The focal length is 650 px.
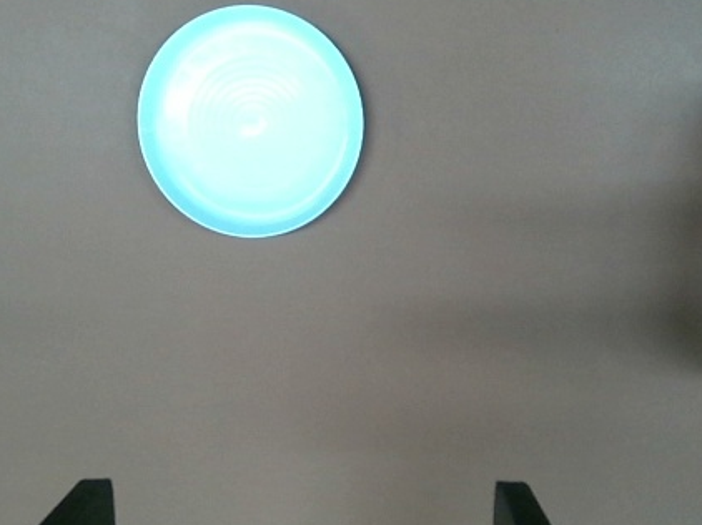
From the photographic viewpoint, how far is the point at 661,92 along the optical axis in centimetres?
53.1

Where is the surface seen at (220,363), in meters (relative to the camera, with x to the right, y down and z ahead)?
(-0.120, 0.093, 0.591)

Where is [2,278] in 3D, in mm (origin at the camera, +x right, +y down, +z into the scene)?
(-320, 15, 585)

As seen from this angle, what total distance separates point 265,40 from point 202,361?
0.944 feet

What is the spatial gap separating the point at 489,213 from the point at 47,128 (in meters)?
0.390

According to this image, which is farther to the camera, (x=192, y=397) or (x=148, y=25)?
(x=192, y=397)

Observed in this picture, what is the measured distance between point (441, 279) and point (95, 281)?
31.2cm

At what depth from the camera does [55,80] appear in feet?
1.802

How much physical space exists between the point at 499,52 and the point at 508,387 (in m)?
0.292

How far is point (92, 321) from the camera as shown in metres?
0.589

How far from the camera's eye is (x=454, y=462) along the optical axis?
1.969 feet

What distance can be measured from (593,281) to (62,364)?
490 mm

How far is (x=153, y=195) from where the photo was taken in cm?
56.4

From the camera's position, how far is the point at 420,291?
1.872ft

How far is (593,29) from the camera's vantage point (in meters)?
0.524

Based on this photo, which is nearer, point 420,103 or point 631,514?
point 420,103

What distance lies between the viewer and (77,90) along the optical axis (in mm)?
550

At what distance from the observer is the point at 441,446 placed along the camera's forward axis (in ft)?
1.960

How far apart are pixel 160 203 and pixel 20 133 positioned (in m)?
0.136

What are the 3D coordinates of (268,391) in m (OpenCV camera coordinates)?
(-0.076, 0.119, 0.594)

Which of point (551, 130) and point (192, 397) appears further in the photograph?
point (192, 397)
